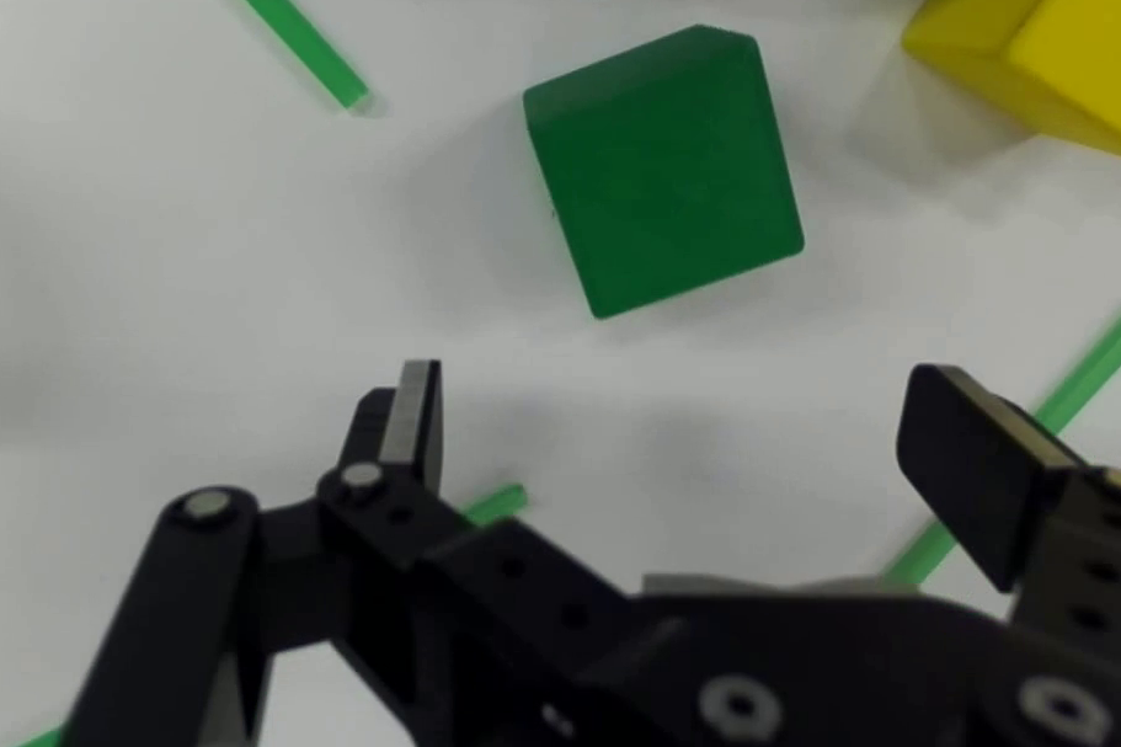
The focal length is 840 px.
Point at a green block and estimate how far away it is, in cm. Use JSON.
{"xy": [652, 124], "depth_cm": 17.5}
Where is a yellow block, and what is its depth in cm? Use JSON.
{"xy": [1111, 10], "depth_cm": 16.9}
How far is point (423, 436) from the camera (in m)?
0.131
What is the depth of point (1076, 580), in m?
0.089
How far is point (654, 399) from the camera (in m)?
0.258
